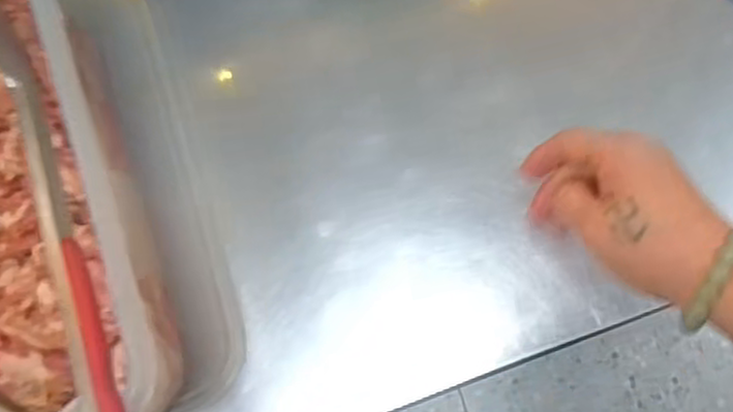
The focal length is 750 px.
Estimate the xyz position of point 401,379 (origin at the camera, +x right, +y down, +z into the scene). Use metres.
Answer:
(0.025, 0.107, 0.488)

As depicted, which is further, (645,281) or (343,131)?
(343,131)

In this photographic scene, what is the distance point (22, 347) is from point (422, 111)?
0.863 ft

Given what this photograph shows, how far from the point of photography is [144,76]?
1.776 ft

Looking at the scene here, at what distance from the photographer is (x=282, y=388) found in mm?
495

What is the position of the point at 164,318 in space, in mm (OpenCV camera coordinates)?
(-113, 63, 480)

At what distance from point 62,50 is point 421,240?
234 mm

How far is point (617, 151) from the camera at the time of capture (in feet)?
1.146

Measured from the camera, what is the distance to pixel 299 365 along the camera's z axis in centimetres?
49.8

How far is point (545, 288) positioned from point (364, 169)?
143mm

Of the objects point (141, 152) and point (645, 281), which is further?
point (141, 152)

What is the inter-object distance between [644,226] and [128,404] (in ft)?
0.820

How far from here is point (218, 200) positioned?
0.525m

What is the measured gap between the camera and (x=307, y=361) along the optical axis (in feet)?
1.636

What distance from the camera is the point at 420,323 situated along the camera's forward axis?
0.493 metres

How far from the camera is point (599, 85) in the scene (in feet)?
1.664

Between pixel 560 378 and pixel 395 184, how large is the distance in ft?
2.713

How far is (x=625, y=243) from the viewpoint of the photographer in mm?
333

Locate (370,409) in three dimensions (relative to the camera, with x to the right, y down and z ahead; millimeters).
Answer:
(6, 124, 488)

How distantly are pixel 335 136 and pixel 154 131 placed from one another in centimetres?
11.8
